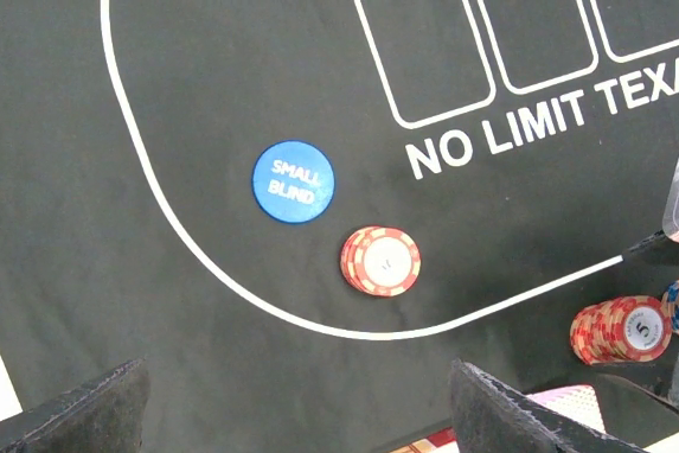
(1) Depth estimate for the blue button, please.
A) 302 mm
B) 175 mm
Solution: A)
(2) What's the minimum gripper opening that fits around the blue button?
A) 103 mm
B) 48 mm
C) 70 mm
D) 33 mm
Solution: B)
